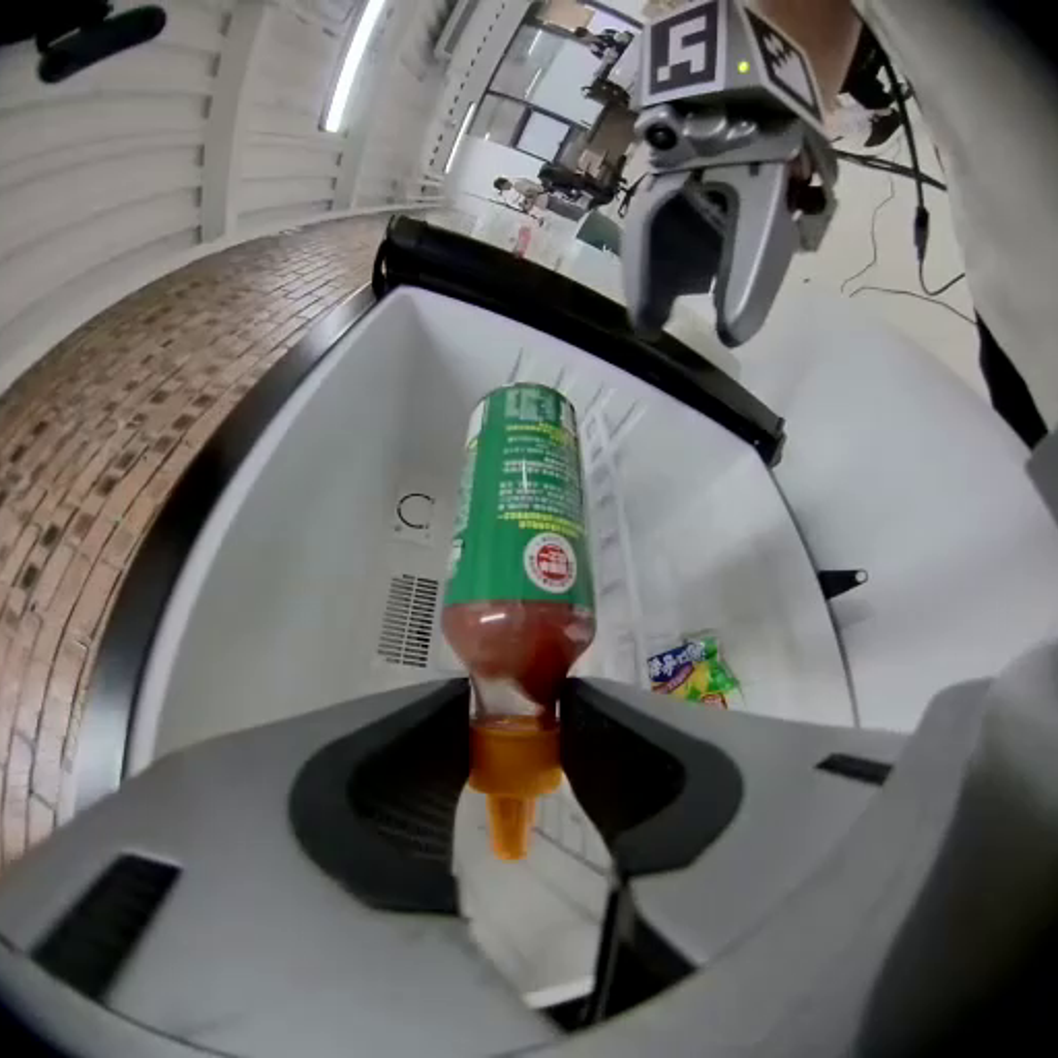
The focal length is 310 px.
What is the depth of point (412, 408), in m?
0.29
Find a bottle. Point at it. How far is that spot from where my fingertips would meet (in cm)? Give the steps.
Where the fingertips would meet: pixel (530, 659), depth ≈ 11.0 cm
Bottle: pixel (519, 614), depth ≈ 10.0 cm
Ahead = object depth − fingertip depth = 10.0 − 11.0 = -1.0 cm
Right of the fingertips ≈ -0.5 cm
Down from the fingertips ≈ -2.1 cm
Distance = √(ahead² + right² + down²) = √((-1.0)² + (-0.5)² + (-2.1)²) = 2.4 cm
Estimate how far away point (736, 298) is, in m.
0.10
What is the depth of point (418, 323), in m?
0.23
